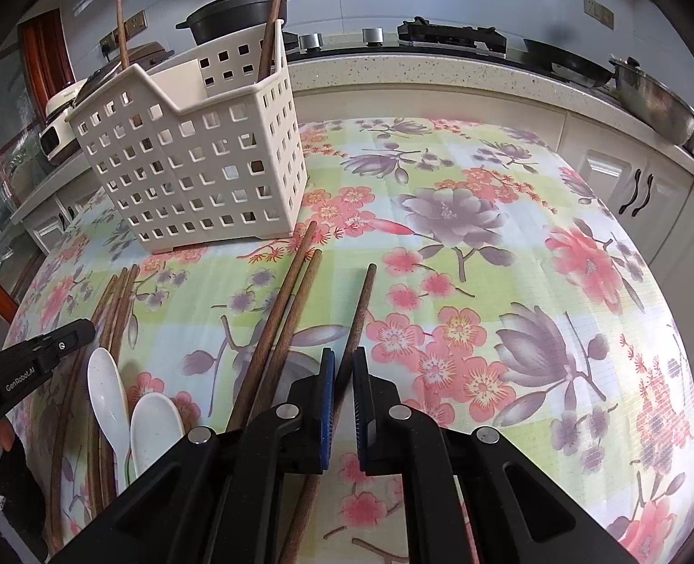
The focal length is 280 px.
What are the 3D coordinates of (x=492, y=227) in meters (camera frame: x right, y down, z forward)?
(0.107, -0.040, 0.184)

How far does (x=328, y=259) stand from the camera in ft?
0.579

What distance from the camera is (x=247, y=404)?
4.70 inches

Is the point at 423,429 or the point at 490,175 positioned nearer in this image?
the point at 423,429

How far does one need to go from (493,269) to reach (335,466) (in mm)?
142

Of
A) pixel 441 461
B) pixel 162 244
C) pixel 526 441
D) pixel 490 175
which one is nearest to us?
pixel 441 461

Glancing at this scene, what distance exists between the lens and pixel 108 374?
110 mm

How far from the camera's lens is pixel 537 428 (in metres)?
0.097

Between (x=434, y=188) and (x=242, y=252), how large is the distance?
0.161 meters

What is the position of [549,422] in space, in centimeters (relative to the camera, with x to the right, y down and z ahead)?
(9.9, 6.7, 9.7)

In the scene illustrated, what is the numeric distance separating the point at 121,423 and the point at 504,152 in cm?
41.6

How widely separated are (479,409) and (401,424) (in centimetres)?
6.6

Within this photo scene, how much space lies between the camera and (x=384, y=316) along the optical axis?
14.7 centimetres

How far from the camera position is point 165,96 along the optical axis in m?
0.101

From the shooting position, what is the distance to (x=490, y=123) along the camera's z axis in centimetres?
32.9

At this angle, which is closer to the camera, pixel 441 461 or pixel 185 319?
pixel 441 461

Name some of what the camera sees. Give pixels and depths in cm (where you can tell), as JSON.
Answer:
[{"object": "black pot", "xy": [236, 14]}, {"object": "tablecloth", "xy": [479, 270], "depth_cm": 16.0}, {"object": "steel pan", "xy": [651, 98]}]

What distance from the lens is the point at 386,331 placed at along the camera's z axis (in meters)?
0.141
